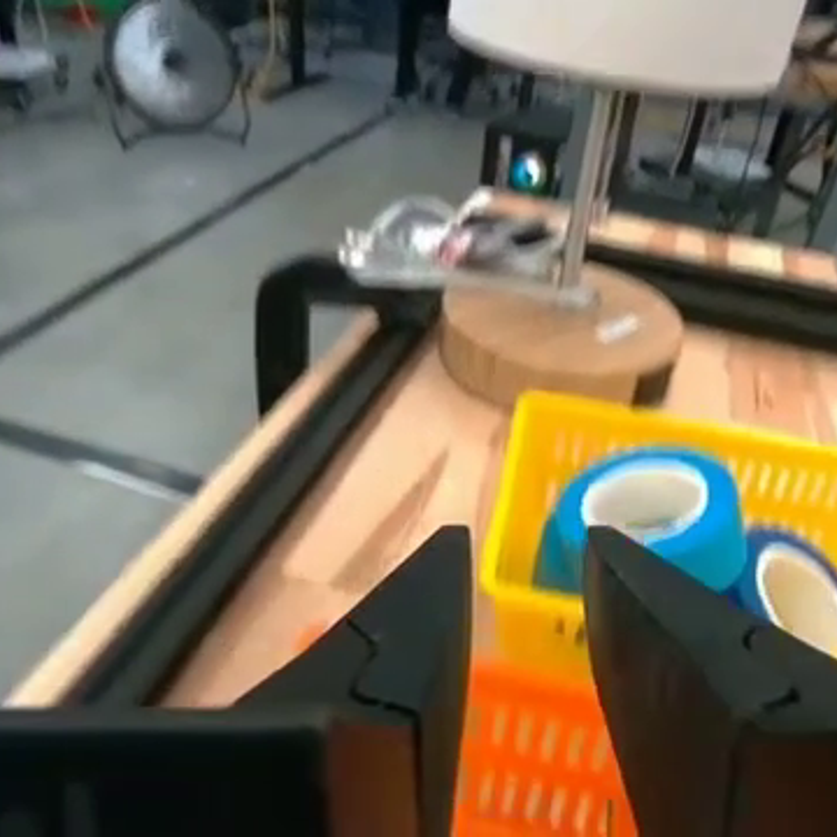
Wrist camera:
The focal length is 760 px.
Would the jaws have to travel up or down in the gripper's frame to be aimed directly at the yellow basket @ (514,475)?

down

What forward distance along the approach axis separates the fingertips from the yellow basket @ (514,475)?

0.155 m

